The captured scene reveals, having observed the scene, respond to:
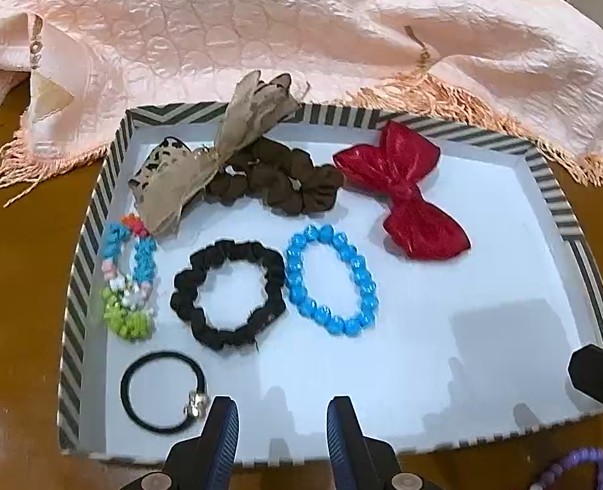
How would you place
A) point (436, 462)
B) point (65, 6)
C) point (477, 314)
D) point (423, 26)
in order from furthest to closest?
point (423, 26), point (65, 6), point (477, 314), point (436, 462)

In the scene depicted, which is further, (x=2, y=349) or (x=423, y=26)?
(x=423, y=26)

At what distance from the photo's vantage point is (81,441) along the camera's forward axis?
146mm

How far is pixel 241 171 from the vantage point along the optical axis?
0.792 feet

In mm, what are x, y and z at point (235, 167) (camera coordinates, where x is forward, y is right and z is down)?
(238, -40, -48)

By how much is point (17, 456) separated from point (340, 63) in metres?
0.404

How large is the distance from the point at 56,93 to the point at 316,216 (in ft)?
0.722

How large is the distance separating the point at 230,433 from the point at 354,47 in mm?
347

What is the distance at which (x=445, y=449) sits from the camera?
0.183 m

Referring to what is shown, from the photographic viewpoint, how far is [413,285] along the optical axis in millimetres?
236

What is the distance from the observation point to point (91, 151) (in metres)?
0.268

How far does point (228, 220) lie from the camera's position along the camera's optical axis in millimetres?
246

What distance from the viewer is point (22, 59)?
0.781 feet

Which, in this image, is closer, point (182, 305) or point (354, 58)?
point (182, 305)

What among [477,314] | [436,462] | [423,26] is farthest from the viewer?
[423,26]

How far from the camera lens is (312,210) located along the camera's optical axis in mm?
247

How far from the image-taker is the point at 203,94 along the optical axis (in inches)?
12.66

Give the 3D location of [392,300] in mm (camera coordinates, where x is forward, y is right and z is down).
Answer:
(228, 54, 32)

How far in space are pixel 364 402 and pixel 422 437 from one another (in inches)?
1.50

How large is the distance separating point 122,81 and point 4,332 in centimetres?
23.0

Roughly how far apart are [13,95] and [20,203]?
18.6 centimetres

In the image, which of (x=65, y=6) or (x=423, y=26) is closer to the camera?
(x=65, y=6)

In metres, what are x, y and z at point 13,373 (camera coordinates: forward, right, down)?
(0.177, -0.169, 0.069)
